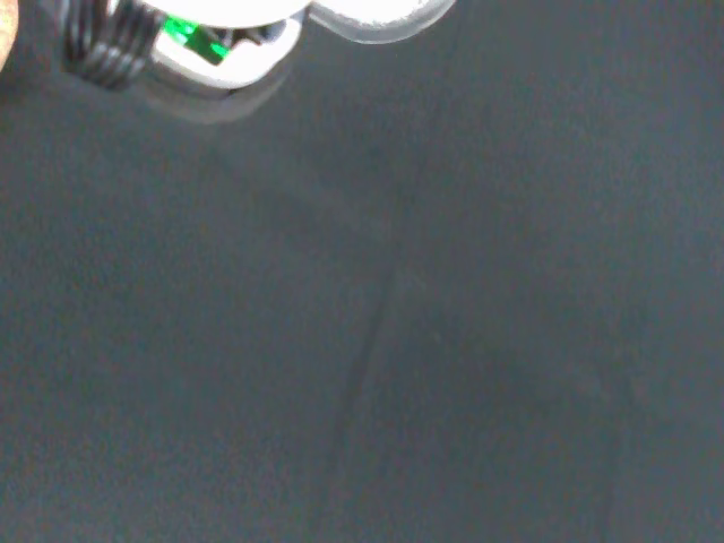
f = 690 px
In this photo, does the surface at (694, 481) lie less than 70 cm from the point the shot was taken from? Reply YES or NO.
YES
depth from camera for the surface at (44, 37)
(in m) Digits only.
0.29
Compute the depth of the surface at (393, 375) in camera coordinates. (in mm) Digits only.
378
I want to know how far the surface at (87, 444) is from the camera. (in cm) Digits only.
28
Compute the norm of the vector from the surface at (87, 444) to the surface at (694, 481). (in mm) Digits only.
458
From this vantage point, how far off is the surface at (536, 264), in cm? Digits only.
46
